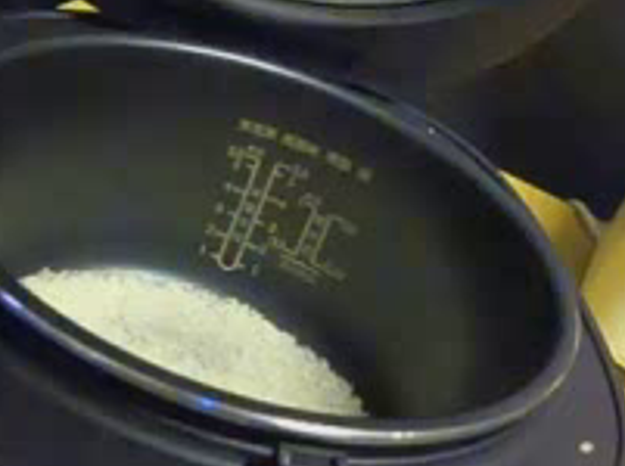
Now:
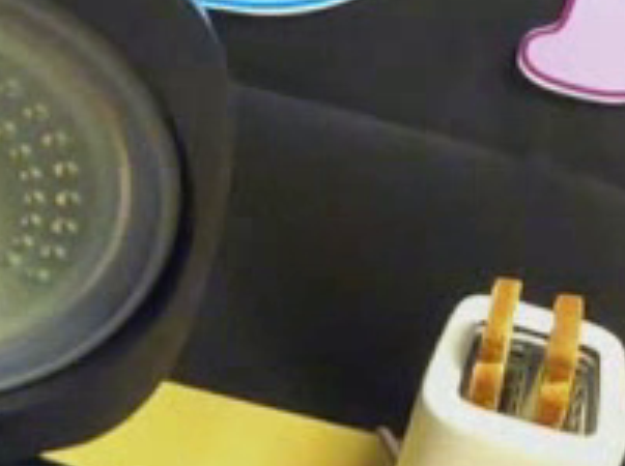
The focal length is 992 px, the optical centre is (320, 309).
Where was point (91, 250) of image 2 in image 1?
out of view
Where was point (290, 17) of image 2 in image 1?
out of view
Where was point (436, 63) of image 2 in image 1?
out of view
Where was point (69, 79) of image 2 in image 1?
out of view
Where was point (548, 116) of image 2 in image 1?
out of view
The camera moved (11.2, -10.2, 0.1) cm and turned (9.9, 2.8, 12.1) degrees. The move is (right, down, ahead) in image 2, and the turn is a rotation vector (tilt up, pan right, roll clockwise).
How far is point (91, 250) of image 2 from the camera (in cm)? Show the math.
In image 1: out of view, so can't triangulate
Depth by eye ≈ 34.1 cm
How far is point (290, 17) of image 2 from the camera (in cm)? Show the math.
In image 1: out of view, so can't triangulate
Depth by eye ≈ 73.5 cm
